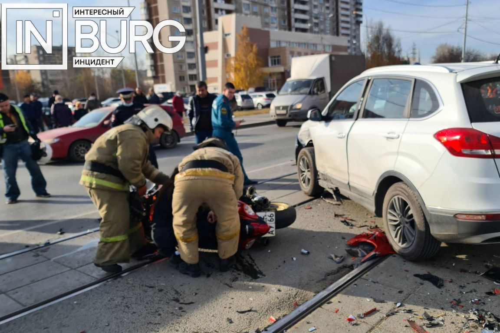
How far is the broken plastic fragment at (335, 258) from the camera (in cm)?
427.9
